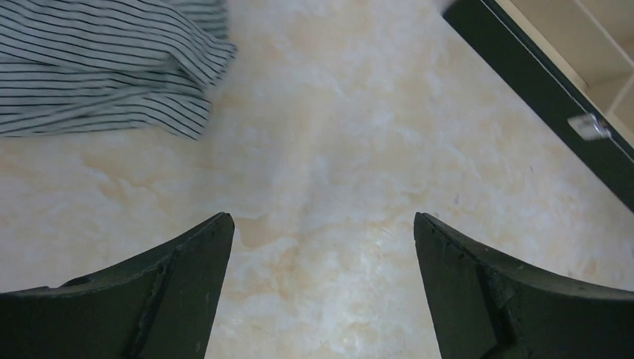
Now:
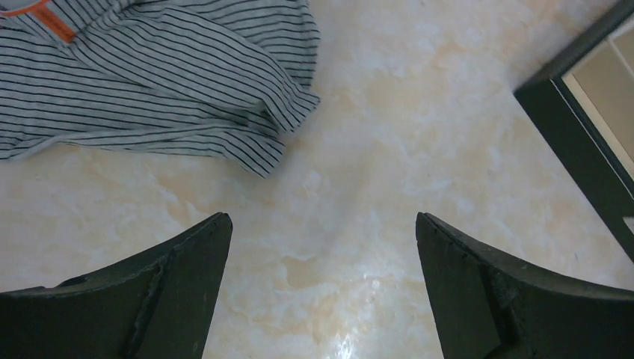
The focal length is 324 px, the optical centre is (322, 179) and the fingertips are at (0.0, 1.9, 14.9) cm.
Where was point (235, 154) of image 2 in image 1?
[159, 119]
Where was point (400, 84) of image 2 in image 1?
[323, 23]
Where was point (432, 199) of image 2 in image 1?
[377, 135]
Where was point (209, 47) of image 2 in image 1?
[107, 10]
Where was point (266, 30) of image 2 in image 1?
out of view
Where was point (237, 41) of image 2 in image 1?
[135, 0]
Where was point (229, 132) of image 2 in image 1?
[148, 97]
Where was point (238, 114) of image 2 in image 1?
[156, 78]
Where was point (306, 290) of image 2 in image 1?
[263, 248]
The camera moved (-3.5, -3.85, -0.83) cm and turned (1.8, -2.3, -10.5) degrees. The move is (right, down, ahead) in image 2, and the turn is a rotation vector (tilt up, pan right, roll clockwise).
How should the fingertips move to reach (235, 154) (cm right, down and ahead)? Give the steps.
Match in image 1: (159, 119)
Lens distortion: small
Corrected for the turn = (159, 119) rotated by (-1.8, 2.3, 10.5) degrees = (188, 104)
Shift in y = 104 − 154 = -50 px
Pixels from centre = 104 − 179 = -75 px
Depth = (focal length × move down − pixels from centre × move ahead) ÷ shift = (324 × (-3.85) − (-75) × (-0.83)) ÷ (-50) = (-1247.4 − 62.25) ÷ (-50) = -1309.65 ÷ (-50) = 26.2 cm
Right of the camera = (x − centre x) × depth ÷ focal length = (235 − 322) × 26.2 ÷ 324 = -7.0 cm
Down from the camera = (y − centre y) × depth ÷ focal length = (154 − 179) × 26.2 ÷ 324 = -2.0 cm
From the fingertips = (right, down, depth) − fingertips = (-7.0, -2.0, 26.2) − (0.0, 1.9, 14.9) = (-7.0, -3.9, 11.3) cm
Would closing now pinch that exact spot? no
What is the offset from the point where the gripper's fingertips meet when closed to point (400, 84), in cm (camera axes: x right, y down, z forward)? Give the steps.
Match in image 1: (323, 23)
Lens distortion: small
Corrected for the turn = (323, 23) rotated by (-1.8, 2.3, 10.5) degrees = (363, 39)
Shift in y = 39 − 84 = -45 px
Pixels from centre = 39 − 179 = -140 px
Depth = (focal length × move down − pixels from centre × move ahead) ÷ shift = (324 × (-3.85) − (-140) × (-0.83)) ÷ (-45) = (-1247.4 − 116.2) ÷ (-45) = -1363.6 ÷ (-45) = 30.3 cm
Right of the camera = (x − centre x) × depth ÷ focal length = (400 − 322) × 30.3 ÷ 324 = 7.3 cm
Down from the camera = (y − centre y) × depth ÷ focal length = (84 − 179) × 30.3 ÷ 324 = -8.9 cm
From the fingertips = (right, down, depth) − fingertips = (7.3, -8.9, 30.3) − (0.0, 1.9, 14.9) = (7.3, -10.8, 15.4) cm
Would closing now pinch that exact spot? no
